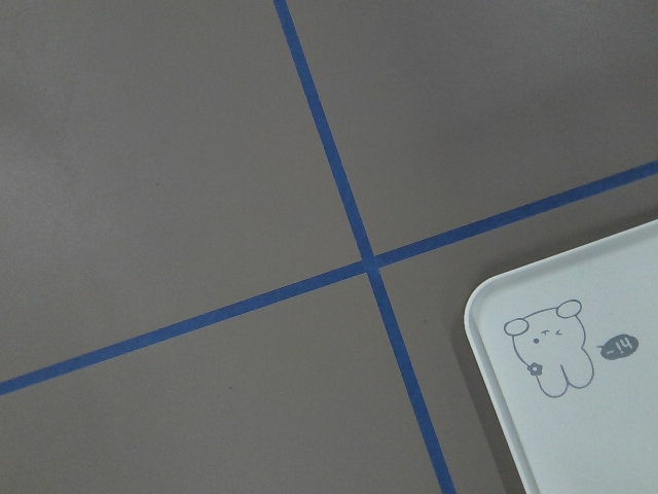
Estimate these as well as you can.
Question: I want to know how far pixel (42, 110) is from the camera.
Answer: Around 16.1 in.

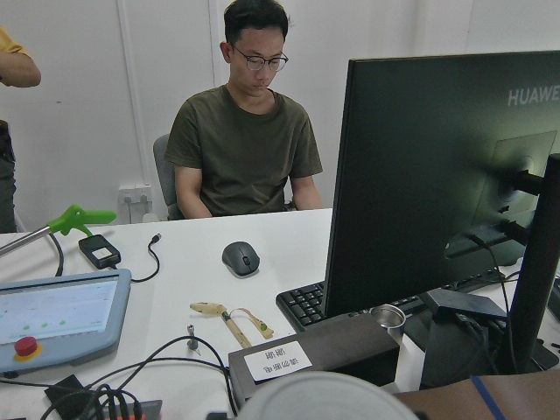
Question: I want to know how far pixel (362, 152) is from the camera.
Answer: Around 16.5 in.

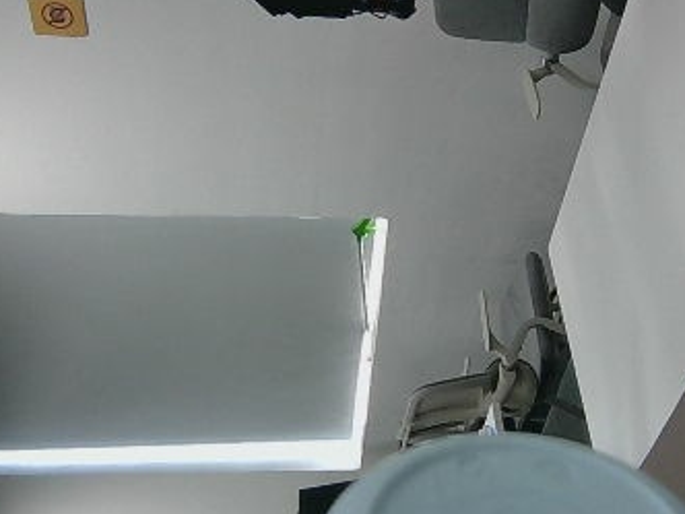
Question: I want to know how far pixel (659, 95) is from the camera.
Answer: Around 50.3 in.

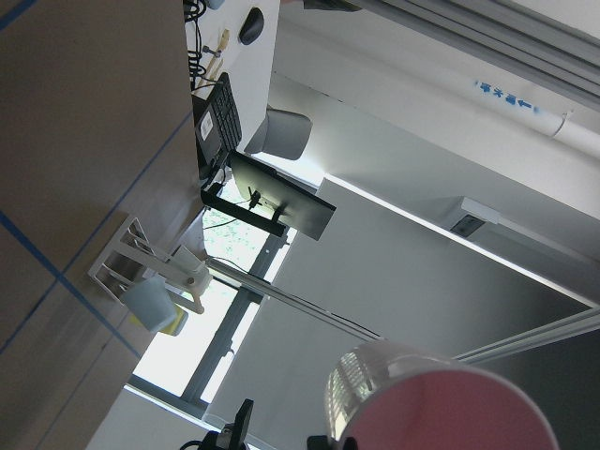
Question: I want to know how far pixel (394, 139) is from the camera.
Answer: Around 97.8 in.

